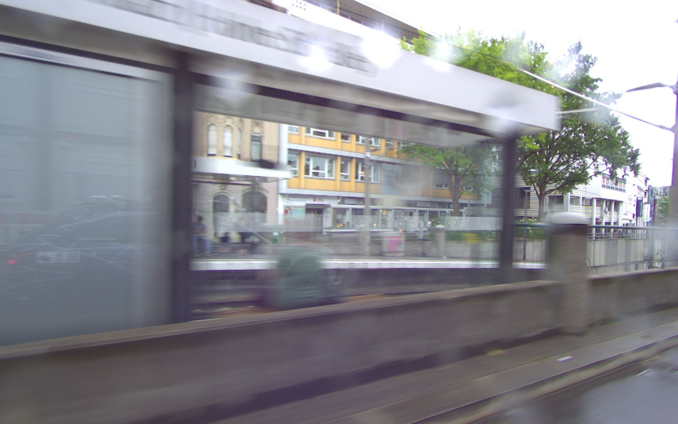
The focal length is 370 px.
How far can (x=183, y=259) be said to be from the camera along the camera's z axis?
8.90 feet

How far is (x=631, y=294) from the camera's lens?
18.0 feet

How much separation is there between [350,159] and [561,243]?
95.7 feet

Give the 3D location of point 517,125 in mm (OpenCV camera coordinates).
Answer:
(2242, -1042, 4655)

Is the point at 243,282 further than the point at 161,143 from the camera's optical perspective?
Yes

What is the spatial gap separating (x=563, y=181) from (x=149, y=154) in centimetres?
4667

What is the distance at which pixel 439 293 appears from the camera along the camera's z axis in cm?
1287

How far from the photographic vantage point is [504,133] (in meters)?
4.52

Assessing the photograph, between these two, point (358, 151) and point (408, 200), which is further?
point (358, 151)

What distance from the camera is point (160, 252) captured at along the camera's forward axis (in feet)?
8.60

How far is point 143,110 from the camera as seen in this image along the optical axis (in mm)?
2549

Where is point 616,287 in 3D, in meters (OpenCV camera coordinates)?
(3.99, 1.05, 5.28)

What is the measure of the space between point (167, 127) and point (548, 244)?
438cm

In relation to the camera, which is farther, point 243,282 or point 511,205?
point 243,282

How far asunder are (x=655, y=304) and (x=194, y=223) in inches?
279

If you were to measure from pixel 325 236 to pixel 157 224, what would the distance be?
4.67ft

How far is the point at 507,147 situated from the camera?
4569mm

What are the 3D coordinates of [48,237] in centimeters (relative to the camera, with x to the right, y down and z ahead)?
(-181, 15, 233)

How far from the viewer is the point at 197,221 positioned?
9.13 ft

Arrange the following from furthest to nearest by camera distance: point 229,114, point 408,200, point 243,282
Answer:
point 243,282
point 229,114
point 408,200

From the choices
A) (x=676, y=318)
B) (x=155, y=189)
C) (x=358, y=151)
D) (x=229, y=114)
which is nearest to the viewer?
(x=155, y=189)

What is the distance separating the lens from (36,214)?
7.63ft

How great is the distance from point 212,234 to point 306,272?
940mm
